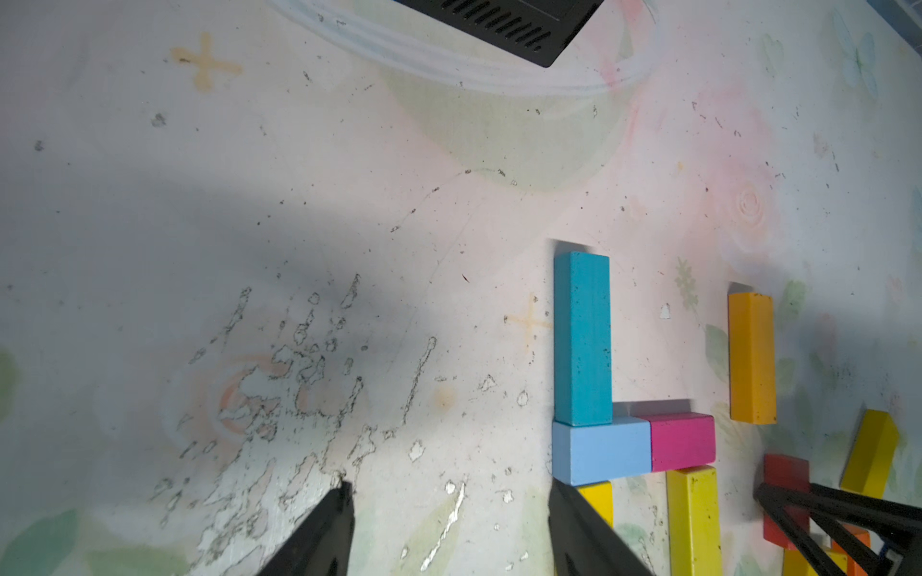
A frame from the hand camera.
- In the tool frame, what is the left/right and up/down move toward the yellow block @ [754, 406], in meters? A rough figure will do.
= right 0.21, down 0.08
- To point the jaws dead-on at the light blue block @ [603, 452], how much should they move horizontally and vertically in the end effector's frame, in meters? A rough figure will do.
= right 0.08, down 0.06
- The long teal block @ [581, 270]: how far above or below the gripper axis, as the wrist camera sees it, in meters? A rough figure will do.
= up 0.02
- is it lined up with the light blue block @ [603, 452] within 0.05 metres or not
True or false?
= false
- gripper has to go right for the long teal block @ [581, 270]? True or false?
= true
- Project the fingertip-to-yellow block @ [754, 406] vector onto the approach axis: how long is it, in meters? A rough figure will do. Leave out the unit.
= 0.11
